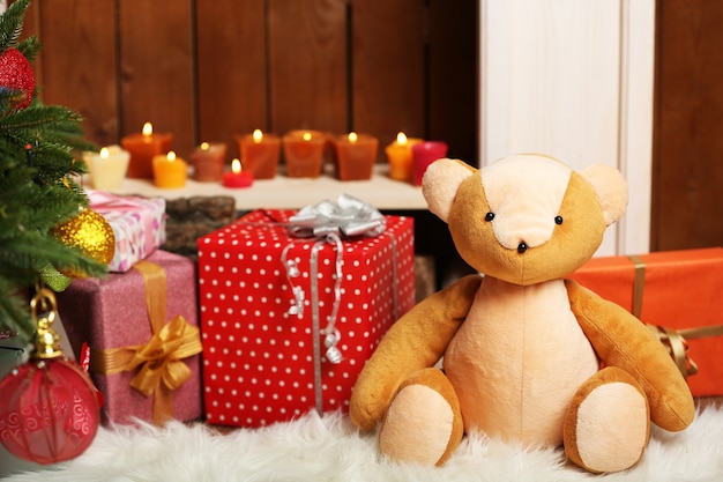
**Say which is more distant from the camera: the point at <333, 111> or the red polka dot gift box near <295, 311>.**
The point at <333, 111> is the more distant one.

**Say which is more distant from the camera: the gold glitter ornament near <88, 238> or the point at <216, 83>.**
The point at <216, 83> is the more distant one.

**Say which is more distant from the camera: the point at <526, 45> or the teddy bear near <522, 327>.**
The point at <526, 45> is the more distant one.

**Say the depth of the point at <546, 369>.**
Roughly 187 centimetres from the viewpoint.

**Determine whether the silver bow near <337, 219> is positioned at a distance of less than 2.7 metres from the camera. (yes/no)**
Yes

